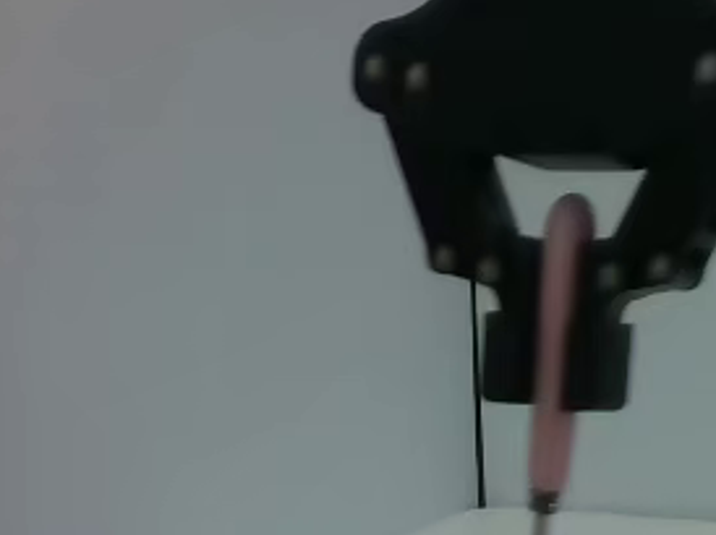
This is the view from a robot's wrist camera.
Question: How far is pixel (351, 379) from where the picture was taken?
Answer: 89.1 cm.

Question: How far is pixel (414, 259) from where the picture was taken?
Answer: 94.6 cm.

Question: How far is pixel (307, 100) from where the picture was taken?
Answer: 85.8 cm.

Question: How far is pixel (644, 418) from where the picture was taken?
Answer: 95.8 cm.

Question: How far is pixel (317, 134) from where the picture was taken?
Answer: 86.5 cm.

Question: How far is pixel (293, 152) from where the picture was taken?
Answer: 84.6 cm.

